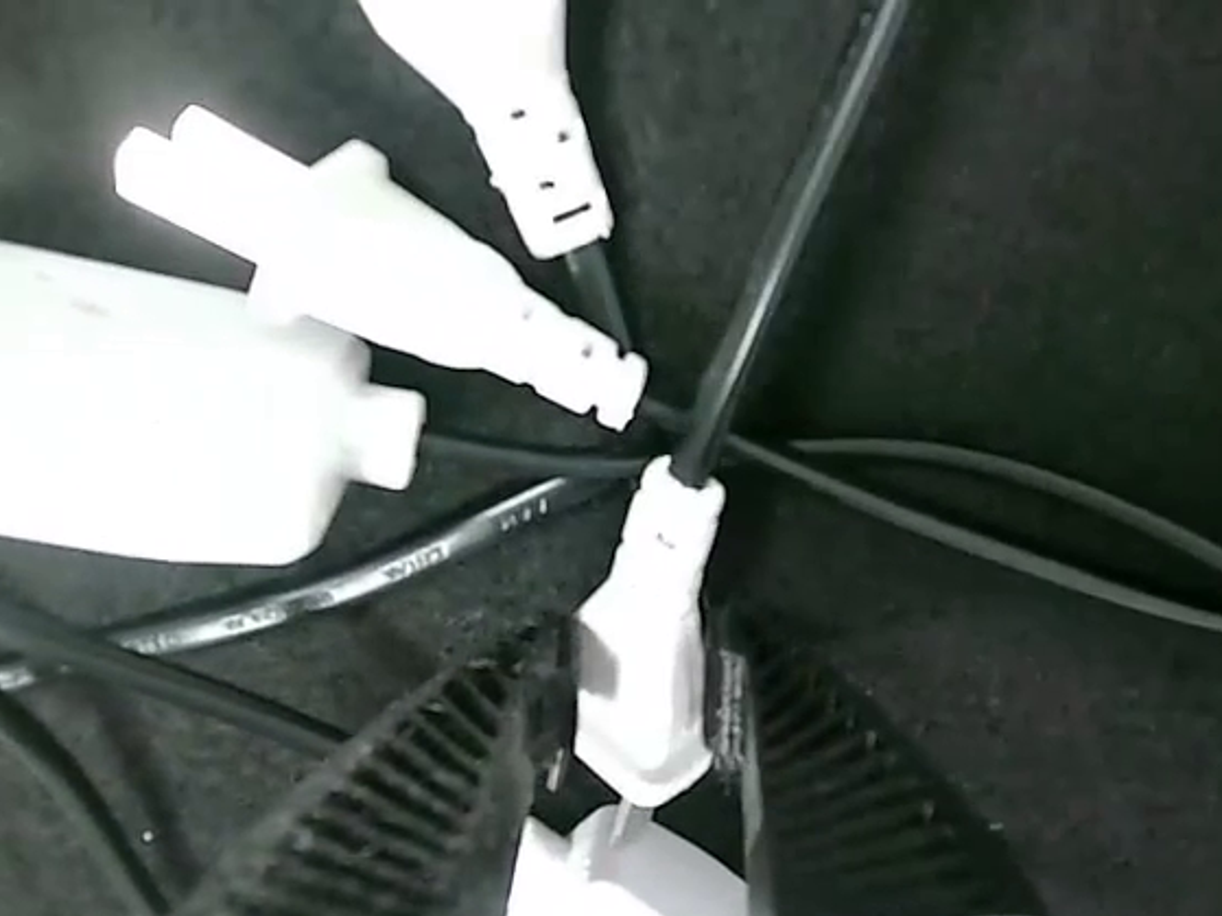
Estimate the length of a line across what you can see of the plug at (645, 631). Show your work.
Actual span ≈ 1.6 cm
Edge pixels: (577, 629), (702, 634)
Span in pixels = √((702 - 577)² + (634 - 629)²) = 125 px
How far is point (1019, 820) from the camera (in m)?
0.137
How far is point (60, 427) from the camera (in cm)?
9.5
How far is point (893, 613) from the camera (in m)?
0.124
